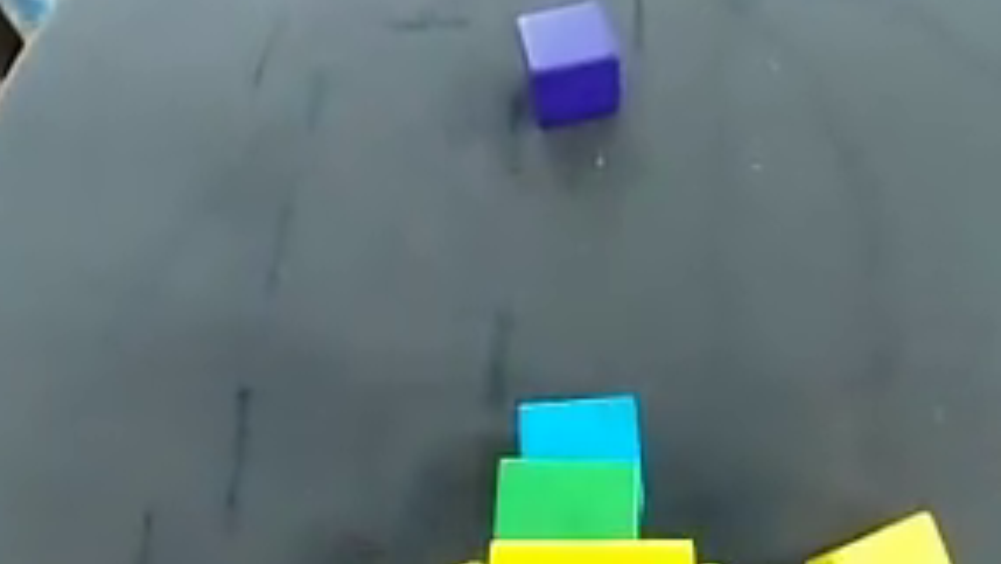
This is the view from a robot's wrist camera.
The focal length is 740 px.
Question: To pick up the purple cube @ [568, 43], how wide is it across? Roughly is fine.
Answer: Just about 3 cm.

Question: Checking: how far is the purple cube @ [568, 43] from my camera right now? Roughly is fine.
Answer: Its depth is about 24 cm.

